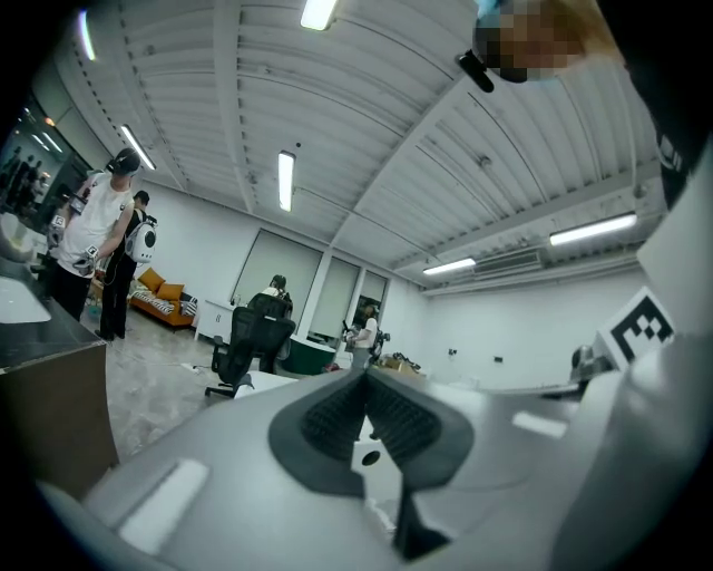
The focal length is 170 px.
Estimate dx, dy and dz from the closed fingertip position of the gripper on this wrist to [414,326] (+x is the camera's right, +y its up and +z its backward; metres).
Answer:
(1.517, -1.068, -4.281)

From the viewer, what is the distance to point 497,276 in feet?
8.622

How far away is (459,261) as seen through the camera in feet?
8.441

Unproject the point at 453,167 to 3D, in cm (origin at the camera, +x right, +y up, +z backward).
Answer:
(100.5, 125.1, -142.3)

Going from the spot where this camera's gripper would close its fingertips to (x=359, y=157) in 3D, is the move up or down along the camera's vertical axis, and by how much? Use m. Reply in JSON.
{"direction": "up", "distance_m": 1.518}

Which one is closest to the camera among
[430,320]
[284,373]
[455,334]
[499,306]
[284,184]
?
[284,184]

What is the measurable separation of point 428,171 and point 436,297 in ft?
11.828

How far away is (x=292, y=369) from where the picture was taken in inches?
102.51

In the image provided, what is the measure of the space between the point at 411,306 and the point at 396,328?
2.552 ft

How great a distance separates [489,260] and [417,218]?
1.563m

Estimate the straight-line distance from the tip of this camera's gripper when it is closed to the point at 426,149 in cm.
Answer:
198.4

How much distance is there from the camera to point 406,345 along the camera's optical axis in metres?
4.201

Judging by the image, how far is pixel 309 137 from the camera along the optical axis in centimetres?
146.1

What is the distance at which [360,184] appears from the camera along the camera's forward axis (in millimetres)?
2053

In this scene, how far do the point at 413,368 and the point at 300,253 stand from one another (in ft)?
11.258

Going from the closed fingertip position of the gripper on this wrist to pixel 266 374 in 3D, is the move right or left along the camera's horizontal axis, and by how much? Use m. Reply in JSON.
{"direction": "left", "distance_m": 0.699}

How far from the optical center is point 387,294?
4.223 m

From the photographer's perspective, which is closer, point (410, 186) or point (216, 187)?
point (410, 186)

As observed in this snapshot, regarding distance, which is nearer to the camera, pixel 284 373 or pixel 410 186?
pixel 410 186

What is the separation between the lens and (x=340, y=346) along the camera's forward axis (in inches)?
142.94

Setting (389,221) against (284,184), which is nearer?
(284,184)

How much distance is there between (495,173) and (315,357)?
3.626 metres

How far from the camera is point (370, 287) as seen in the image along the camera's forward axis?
4.270m

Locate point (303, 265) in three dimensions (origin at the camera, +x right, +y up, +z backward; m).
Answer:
(-1.246, 0.435, -3.620)

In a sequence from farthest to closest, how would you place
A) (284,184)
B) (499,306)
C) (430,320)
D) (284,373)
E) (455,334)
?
1. (430,320)
2. (455,334)
3. (499,306)
4. (284,373)
5. (284,184)

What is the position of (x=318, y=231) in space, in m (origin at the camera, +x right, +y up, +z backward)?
(-0.909, 1.192, -3.535)

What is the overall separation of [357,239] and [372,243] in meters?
0.349
